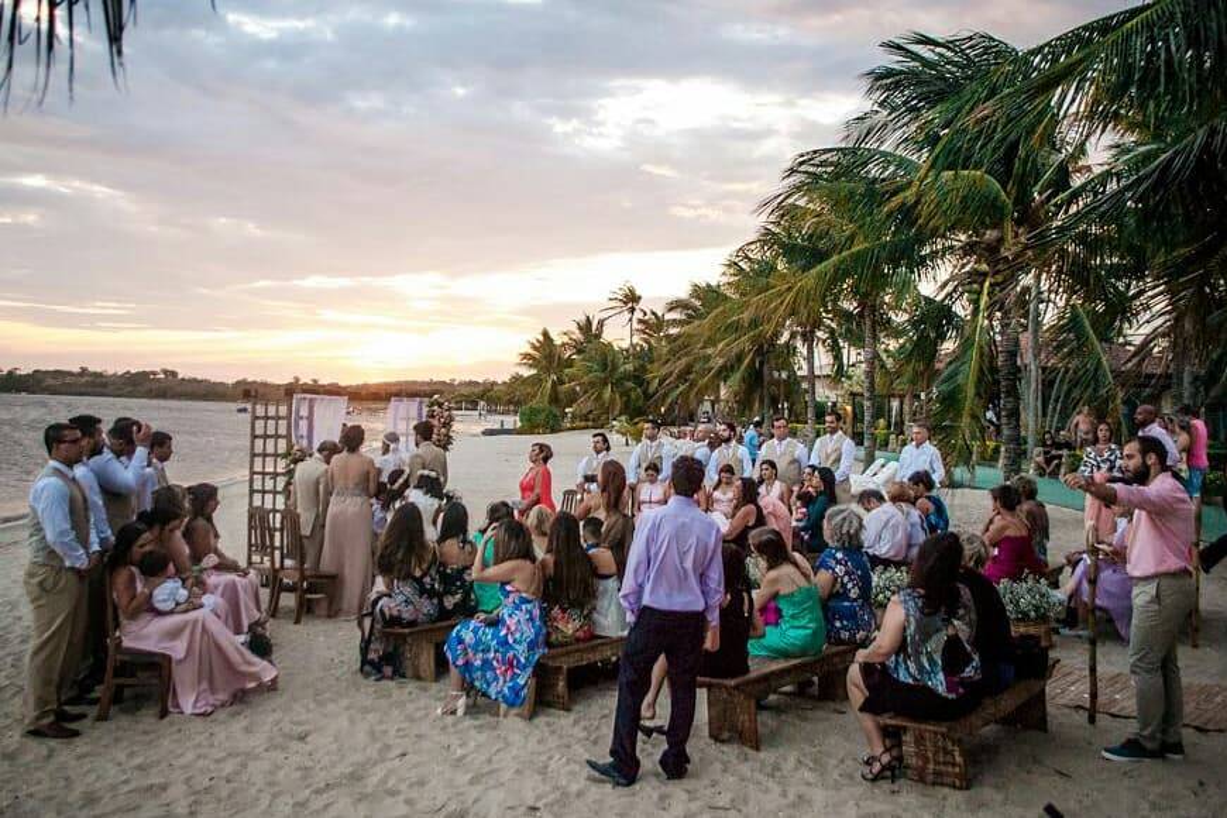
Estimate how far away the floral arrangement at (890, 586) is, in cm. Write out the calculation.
Endpoints: (884, 566), (884, 608)
Actual span ≈ 34.2 cm
Span in pixels = 608 - 566 = 42 px
Focal length ≈ 880 px
Distance from the camera = focal length · actual span / span in pixels = 880 · 34.2 / 42 = 716.6 cm
